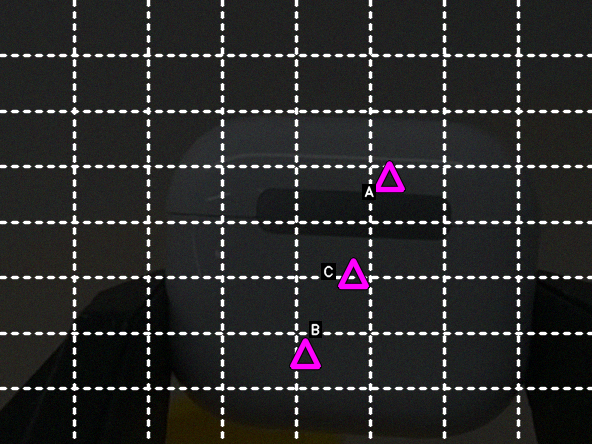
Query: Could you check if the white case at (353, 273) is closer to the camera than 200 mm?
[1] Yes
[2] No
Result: [1] Yes
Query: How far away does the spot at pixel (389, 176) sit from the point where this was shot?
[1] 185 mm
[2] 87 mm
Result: [2] 87 mm
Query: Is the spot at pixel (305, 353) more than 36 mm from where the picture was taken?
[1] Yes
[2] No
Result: [1] Yes
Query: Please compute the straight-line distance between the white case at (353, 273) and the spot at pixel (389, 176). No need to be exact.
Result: 13 mm.
